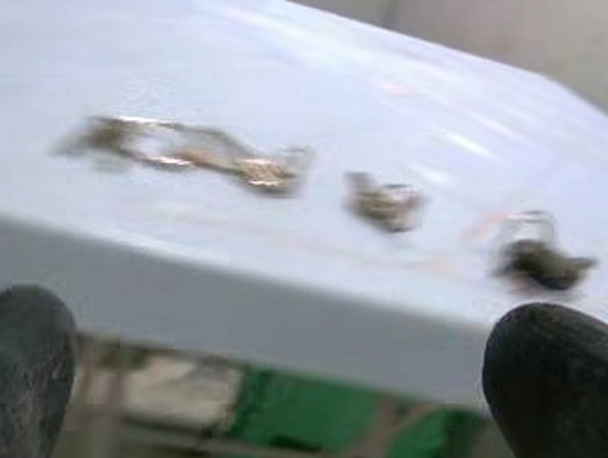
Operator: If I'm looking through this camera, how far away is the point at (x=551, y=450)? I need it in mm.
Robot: About 87 millimetres from the camera.
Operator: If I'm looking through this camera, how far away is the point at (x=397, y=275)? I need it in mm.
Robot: About 308 millimetres from the camera.
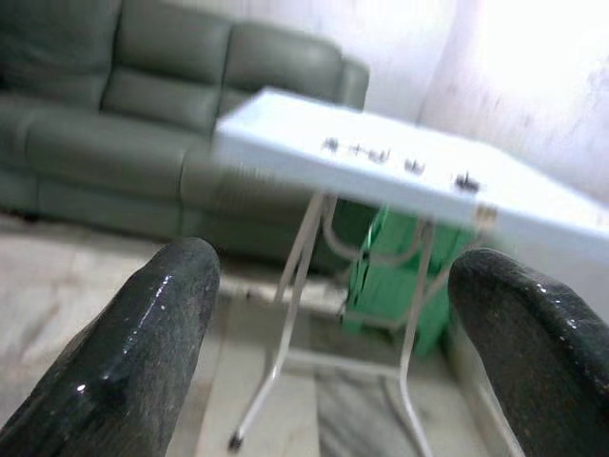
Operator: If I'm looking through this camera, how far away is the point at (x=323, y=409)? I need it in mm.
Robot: About 1031 millimetres from the camera.
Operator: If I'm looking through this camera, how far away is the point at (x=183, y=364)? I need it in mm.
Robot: About 79 millimetres from the camera.
